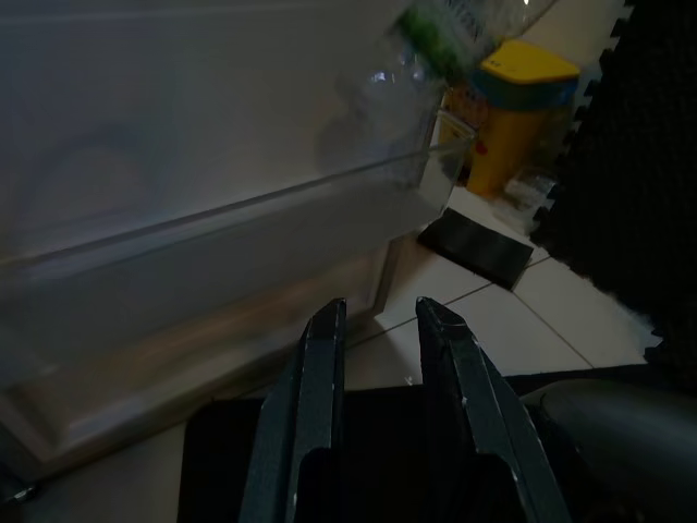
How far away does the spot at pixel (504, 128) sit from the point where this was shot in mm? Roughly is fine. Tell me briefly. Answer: About 947 mm.
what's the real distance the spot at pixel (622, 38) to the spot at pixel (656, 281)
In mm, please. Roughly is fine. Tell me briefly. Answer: About 478 mm.
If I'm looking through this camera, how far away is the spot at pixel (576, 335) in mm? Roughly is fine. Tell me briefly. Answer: About 805 mm.
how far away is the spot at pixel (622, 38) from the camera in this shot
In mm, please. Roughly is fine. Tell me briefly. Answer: I'd say 849 mm.
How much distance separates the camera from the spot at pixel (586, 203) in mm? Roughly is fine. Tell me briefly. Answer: Somewhere near 886 mm.
